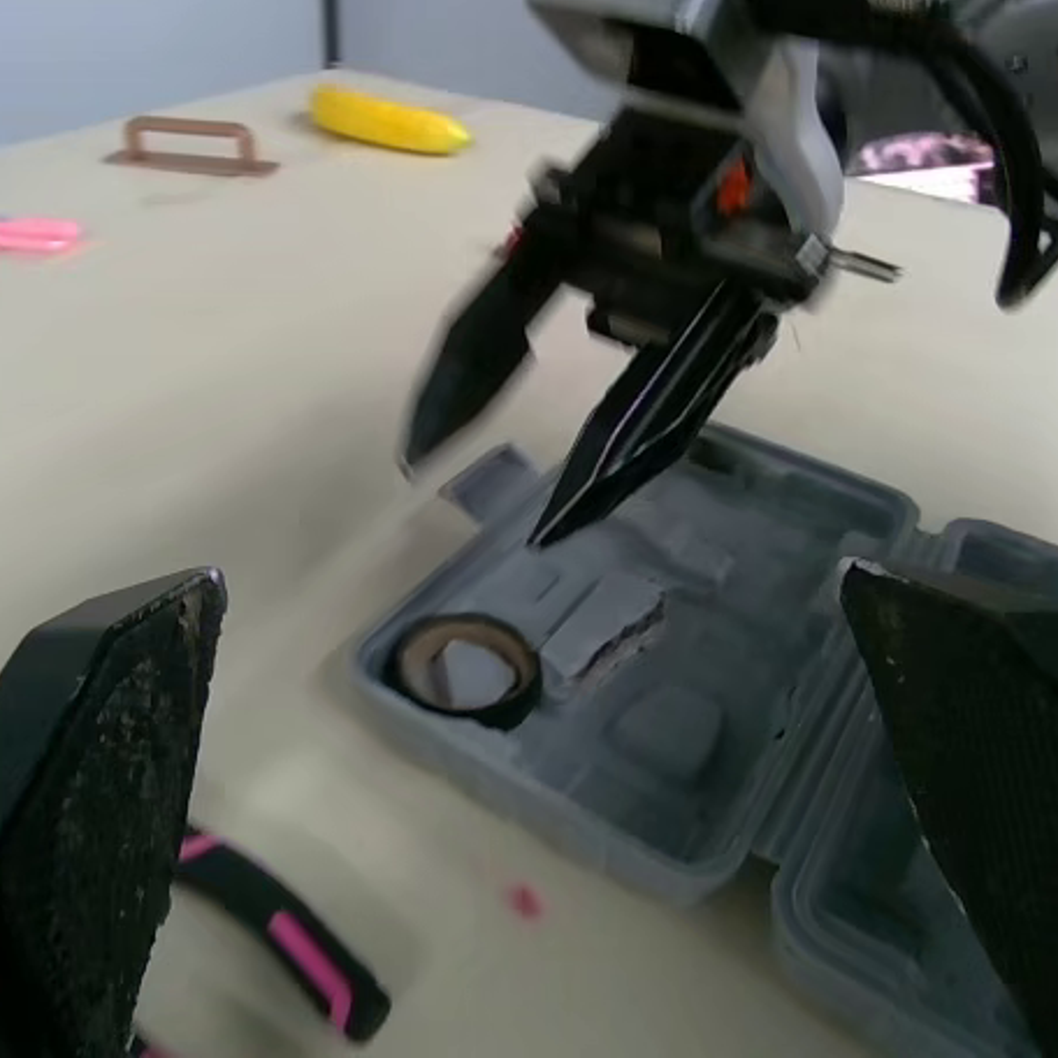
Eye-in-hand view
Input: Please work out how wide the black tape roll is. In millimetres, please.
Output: 44 mm.
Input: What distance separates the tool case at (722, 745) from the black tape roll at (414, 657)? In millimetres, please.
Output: 90 mm.
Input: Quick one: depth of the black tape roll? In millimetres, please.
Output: 266 mm.
